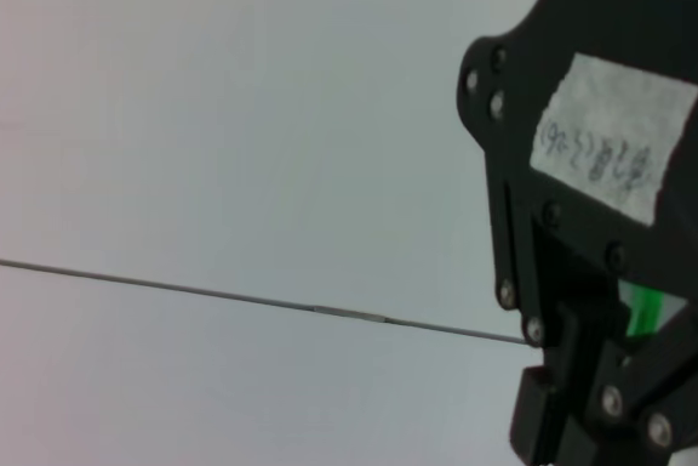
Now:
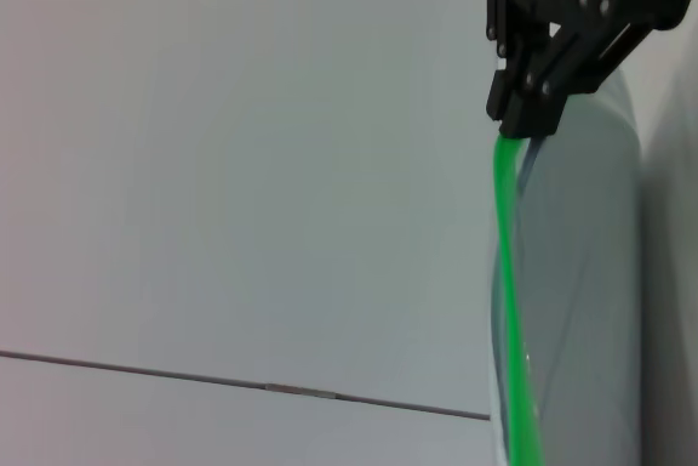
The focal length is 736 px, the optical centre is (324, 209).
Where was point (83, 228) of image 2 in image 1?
[129, 141]
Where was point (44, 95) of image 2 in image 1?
[87, 3]
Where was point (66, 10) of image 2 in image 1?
out of view
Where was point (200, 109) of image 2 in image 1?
[247, 19]
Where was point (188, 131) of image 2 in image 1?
[235, 42]
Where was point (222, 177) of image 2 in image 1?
[270, 90]
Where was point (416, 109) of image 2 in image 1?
[474, 20]
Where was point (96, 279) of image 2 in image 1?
[144, 193]
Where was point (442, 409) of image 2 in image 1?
[495, 329]
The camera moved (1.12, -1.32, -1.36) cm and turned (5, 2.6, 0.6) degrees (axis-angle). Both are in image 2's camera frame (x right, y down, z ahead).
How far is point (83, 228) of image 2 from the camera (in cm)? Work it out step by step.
Match in image 1: (129, 141)
Lens distortion: small
With the camera's turn undone = (129, 141) rotated by (-5, -2.6, -0.6) degrees = (93, 207)
Shift in y = 207 − 228 = -21 px
Pixels from centre = 207 − 209 = -2 px
Depth = (focal length × move down − pixels from centre × move ahead) ÷ shift = (736 × (-1.32) − (-2) × (-1.36)) ÷ (-21) = (-971.52 − 2.72) ÷ (-21) = -974.24 ÷ (-21) = 46.4 cm
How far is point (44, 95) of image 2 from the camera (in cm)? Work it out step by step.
Match in image 1: (87, 3)
Lens distortion: small
With the camera's turn undone = (87, 3) rotated by (-5, -2.6, -0.6) degrees = (53, 71)
Shift in y = 71 − 95 = -24 px
Pixels from centre = 71 − 209 = -138 px
Depth = (focal length × move down − pixels from centre × move ahead) ÷ shift = (736 × (-1.32) − (-138) × (-1.36)) ÷ (-24) = (-971.52 − 187.68) ÷ (-24) = -1159.2 ÷ (-24) = 48.3 cm
